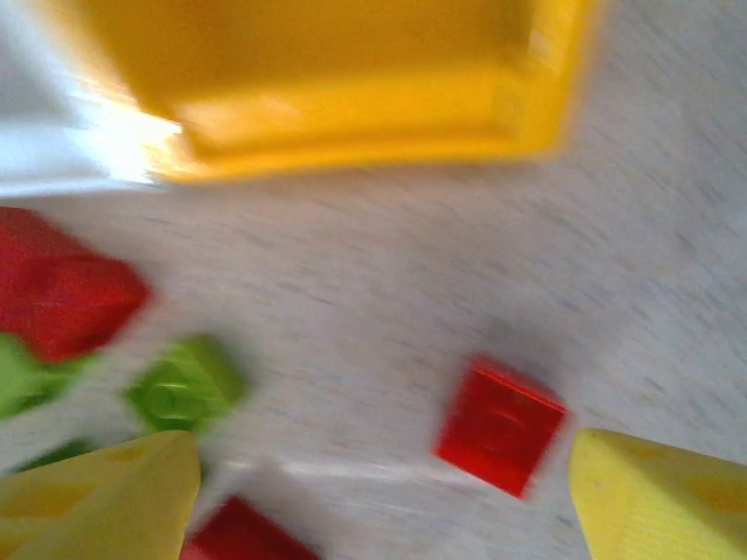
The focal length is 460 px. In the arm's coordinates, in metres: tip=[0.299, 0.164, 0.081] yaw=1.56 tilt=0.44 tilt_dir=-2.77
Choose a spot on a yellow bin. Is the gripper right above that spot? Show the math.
Yellow bin: at (351, 130)
Spot straight below the gripper: (416, 371)
Error right in the image: about -0.013 m
Error up in the image: about 0.075 m
Image right, in the arm's axes = (cos(yaw), sin(yaw)) = (cos(1.56), sin(1.56)) = (0.011, 1.000)
Image up, in the arm's axes = (-sin(yaw), cos(yaw)) = (-1.000, 0.011)
Move = error right * image right + error up * image up = -0.013 * (0.011, 1.000) + 0.075 * (-1.000, 0.011) = (-0.075, -0.012) m
Target = tip + move = (0.299, 0.164) + (-0.075, -0.012) = (0.224, 0.152) m
Distance to move = sqrt((-0.075)^2 + (-0.012)^2) = 0.076 m
Lined up (within 0.02 m)? 0.076 >= 0.02, so no
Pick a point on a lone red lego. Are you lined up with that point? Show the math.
Lone red lego: at (501, 426)
Spot straight below the gripper: (416, 371)
Error right in the image: about 0.028 m
Error up in the image: about -0.011 m
Image right, in the arm's axes = (cos(yaw), sin(yaw)) = (cos(1.56), sin(1.56)) = (0.011, 1.000)
Image up, in the arm's axes = (-sin(yaw), cos(yaw)) = (-1.000, 0.011)
Move = error right * image right + error up * image up = 0.028 * (0.011, 1.000) + (-0.011) * (-1.000, 0.011) = (0.011, 0.028) m
Target = tip + move = (0.299, 0.164) + (0.011, 0.028) = (0.310, 0.192) m
Distance to move = sqrt(0.011^2 + 0.028^2) = 0.030 m
Lined up (within 0.02 m)? 0.030 >= 0.02, so no
